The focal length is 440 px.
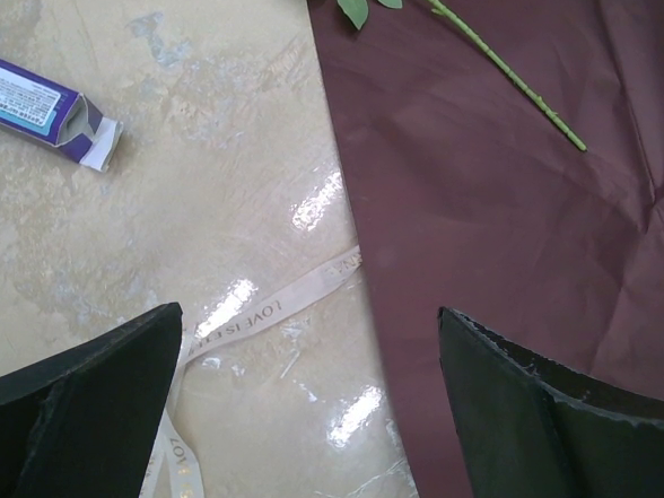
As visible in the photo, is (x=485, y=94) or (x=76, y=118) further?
(x=485, y=94)

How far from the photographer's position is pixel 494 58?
39.1 cm

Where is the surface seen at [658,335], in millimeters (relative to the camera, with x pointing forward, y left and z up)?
(378, -284, -76)

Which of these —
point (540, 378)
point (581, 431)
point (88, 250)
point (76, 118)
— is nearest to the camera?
point (581, 431)

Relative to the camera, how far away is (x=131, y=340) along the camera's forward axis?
0.363 ft

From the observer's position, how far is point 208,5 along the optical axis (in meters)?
0.40

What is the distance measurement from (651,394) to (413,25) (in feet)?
1.26

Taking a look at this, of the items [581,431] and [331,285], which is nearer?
[581,431]

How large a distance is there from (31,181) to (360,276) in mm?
295

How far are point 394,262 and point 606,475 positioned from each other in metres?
0.31

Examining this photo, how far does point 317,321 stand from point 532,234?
201mm

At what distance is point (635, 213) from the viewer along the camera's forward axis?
0.39 meters

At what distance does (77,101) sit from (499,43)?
0.37 metres

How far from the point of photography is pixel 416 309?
36.8 cm

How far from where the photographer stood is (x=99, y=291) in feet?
1.21

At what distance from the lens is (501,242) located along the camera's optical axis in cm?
38.1

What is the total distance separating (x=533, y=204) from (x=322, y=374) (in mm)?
235

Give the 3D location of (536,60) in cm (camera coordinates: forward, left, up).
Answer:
(39.8, -18.8, 17.3)

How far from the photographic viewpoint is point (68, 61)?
0.39 meters

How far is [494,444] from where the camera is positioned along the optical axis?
3.93 inches

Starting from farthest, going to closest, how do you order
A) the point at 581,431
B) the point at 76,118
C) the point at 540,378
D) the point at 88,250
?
the point at 88,250, the point at 76,118, the point at 540,378, the point at 581,431

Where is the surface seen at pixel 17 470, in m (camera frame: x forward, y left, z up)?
(0.070, 0.050, -0.035)
